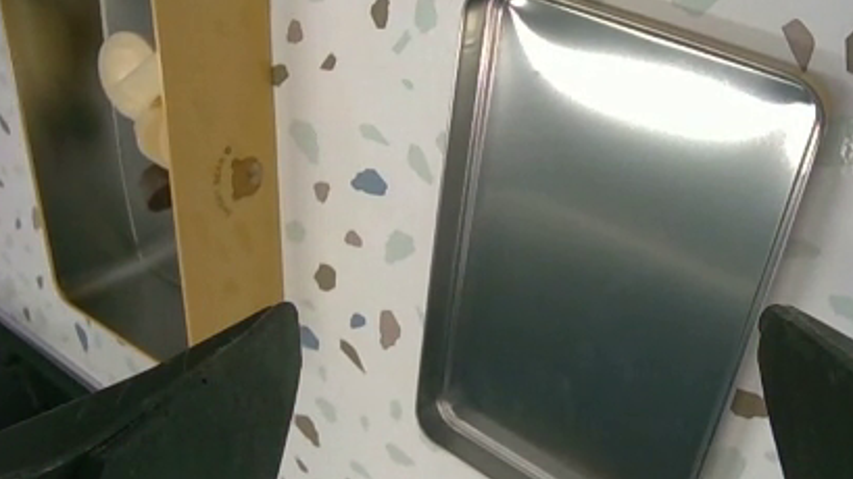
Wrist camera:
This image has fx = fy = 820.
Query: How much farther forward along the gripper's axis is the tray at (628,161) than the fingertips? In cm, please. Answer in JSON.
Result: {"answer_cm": 10}
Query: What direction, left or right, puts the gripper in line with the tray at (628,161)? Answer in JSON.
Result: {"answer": "right"}
